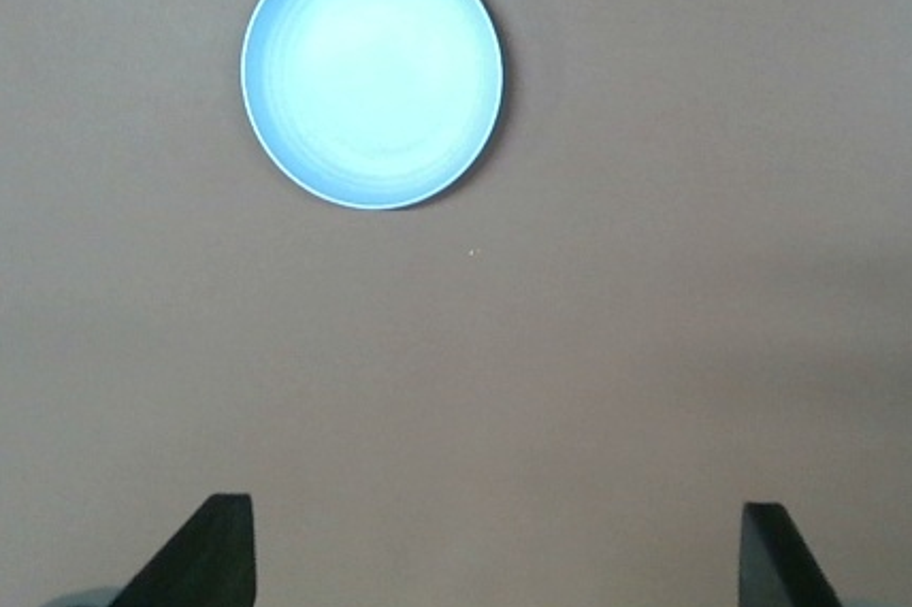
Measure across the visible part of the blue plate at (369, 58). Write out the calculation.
Physical size ~ 19.7 cm
Edge pixels: (241, 73), (501, 73)
Size in pixels = 501 - 241 = 260 px
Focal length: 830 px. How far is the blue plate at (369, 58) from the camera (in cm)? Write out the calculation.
Distance = focal length * physical size / size in pixels = 830 * 19.7 / 260 = 62.9 cm
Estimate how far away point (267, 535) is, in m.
0.700
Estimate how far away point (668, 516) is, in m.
0.669
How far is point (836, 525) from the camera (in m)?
0.659
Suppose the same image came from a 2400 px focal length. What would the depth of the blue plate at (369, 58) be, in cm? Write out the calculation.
Distance = focal length * physical size / size in pixels = 2400 * 19.7 / 260 = 181.8 cm
